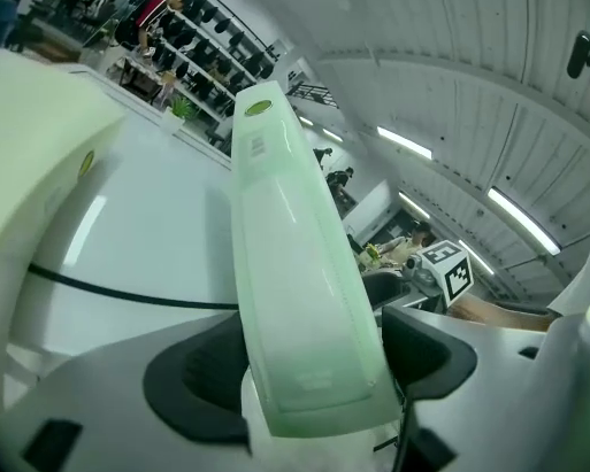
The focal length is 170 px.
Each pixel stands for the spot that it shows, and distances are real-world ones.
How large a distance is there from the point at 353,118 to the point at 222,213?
4.82 m

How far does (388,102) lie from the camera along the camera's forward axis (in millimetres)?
2370

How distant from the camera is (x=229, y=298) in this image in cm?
20.6

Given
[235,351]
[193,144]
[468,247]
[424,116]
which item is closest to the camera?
[235,351]

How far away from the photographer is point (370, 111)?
3080 millimetres

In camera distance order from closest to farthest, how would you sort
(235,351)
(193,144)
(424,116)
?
1. (235,351)
2. (193,144)
3. (424,116)

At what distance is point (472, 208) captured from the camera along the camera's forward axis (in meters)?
2.54

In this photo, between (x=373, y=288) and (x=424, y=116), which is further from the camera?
(x=424, y=116)

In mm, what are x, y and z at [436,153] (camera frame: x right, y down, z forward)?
(2551, -1509, 2372)

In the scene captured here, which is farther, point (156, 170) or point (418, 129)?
point (418, 129)

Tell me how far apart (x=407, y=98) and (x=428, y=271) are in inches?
124.11

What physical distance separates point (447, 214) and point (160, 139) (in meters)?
5.64

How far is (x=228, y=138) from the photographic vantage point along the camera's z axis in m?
3.03

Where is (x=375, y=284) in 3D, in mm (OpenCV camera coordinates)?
(132, 82, 265)

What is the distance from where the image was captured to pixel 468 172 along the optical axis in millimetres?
1963

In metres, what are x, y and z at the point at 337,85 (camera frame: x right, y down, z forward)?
(0.874, -3.347, 3.014)

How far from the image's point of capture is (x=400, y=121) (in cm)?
252.6

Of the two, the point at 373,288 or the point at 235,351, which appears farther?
the point at 373,288

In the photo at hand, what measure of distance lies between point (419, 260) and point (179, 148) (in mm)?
546

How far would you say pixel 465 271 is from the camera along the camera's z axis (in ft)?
0.56

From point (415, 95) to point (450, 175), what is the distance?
5.275ft

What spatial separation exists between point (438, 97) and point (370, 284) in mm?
2771

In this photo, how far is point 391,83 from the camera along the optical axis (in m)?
1.89
